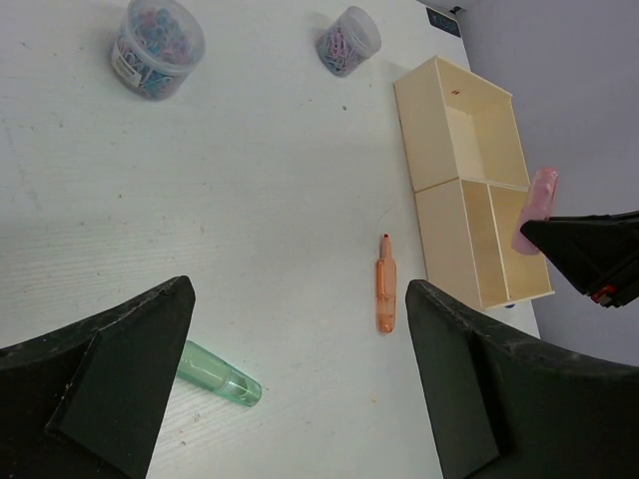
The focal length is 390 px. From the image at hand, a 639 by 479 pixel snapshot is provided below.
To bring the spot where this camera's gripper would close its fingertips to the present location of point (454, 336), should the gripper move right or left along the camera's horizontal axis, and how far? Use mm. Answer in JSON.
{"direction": "right", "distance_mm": 42}

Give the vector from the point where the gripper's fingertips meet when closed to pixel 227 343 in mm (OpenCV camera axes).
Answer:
(-66, 68, 181)

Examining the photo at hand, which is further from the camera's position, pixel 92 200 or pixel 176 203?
pixel 176 203

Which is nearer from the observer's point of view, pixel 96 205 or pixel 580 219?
pixel 96 205

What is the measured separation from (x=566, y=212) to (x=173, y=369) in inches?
30.66

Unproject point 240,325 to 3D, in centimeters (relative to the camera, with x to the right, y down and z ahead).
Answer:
(-6.2, 7.2, 34.1)

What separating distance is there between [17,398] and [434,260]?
500 millimetres

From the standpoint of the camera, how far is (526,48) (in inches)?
28.28

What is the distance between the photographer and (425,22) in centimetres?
66.3

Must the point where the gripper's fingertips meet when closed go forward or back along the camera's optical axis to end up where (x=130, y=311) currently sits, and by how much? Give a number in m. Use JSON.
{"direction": "back", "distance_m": 0.043}

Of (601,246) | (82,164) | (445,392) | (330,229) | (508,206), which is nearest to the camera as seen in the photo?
(445,392)

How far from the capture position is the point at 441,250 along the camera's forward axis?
1.670 ft

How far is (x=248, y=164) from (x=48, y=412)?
32.4 centimetres

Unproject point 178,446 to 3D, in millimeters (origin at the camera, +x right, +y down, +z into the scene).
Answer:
(-100, 152, 290)

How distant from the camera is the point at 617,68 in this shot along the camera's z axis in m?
0.629

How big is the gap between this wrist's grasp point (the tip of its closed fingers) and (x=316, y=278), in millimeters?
256

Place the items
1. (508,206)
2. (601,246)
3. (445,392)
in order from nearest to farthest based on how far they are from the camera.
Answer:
(445,392) < (601,246) < (508,206)

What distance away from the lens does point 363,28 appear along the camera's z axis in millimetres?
451

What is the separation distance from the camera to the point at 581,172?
0.683m

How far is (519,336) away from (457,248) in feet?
1.395

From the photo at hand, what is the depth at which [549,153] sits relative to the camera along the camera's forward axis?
71.5 cm

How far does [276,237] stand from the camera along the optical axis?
15.06 inches

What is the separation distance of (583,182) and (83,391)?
2.666 ft

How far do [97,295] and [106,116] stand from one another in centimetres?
13.8

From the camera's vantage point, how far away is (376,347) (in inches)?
17.43

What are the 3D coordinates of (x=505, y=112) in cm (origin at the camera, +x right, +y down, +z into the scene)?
(32.7, -22.1, 65.5)

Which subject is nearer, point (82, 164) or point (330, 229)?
point (82, 164)
